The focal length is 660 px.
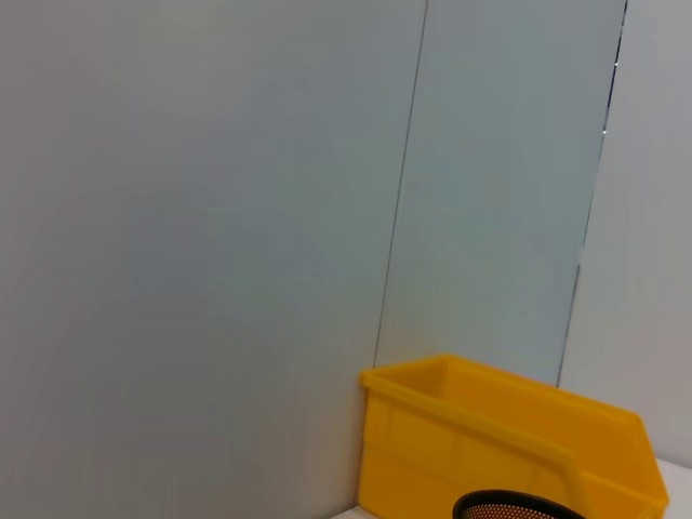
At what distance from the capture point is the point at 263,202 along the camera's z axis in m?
0.434

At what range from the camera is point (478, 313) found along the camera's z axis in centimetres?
68.3

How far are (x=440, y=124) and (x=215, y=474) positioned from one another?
337 millimetres

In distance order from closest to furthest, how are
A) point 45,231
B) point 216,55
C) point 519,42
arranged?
point 45,231 < point 216,55 < point 519,42

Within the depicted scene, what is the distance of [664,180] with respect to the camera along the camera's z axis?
2.578 ft

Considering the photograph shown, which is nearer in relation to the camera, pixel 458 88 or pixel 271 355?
pixel 271 355

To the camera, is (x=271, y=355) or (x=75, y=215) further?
(x=271, y=355)

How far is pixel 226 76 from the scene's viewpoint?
1.296ft

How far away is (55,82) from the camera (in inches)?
12.67

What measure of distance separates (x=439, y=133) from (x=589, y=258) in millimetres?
371

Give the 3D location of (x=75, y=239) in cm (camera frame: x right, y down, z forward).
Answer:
(-13.6, -1.2, 34.3)

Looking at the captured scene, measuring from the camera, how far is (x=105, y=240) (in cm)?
35.5

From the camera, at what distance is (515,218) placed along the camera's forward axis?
0.704 metres

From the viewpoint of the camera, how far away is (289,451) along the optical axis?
0.498 meters

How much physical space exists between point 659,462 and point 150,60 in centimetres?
71.8

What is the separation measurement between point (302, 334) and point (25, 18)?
0.889 ft

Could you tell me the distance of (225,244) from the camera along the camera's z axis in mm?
417

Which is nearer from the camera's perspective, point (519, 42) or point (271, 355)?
point (271, 355)

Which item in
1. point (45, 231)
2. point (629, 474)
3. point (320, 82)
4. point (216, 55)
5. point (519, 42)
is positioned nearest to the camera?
point (45, 231)

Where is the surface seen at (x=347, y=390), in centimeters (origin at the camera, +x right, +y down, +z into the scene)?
(0.7, 10.5, 54.0)

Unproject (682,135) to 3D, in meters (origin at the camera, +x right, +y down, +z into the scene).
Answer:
(0.399, -0.147, 0.772)

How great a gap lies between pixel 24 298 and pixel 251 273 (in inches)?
5.74

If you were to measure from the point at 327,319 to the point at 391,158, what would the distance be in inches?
5.50
